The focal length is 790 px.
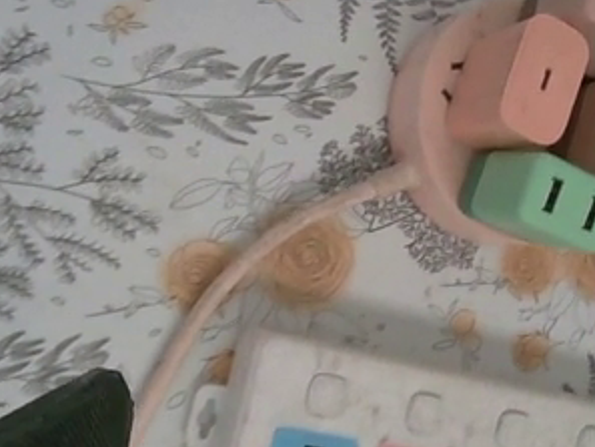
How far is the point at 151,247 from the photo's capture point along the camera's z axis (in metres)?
0.299

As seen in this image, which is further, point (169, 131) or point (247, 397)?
point (169, 131)

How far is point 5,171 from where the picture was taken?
0.931 feet

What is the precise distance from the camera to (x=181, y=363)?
30.1 cm

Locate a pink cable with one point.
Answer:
(239, 277)

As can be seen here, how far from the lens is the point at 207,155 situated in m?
0.306

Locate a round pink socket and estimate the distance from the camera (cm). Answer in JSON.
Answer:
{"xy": [415, 107], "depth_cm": 30.4}

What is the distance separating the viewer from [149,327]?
29.8 cm

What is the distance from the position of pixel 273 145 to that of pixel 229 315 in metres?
0.069

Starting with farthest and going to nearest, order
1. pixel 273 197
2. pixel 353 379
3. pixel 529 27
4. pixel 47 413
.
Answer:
pixel 273 197 → pixel 353 379 → pixel 529 27 → pixel 47 413

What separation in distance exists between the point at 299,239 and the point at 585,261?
142mm

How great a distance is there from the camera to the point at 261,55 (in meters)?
0.312

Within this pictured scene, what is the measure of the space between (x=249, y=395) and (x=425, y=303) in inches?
3.73

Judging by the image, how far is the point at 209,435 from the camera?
0.297 m

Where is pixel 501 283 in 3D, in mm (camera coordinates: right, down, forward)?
(92, 27, 345)

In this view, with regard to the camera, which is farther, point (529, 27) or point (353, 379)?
point (353, 379)

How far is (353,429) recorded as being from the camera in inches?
11.41

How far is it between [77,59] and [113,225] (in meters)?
0.060

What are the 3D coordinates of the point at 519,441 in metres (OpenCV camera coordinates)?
(0.092, 0.090, 0.311)
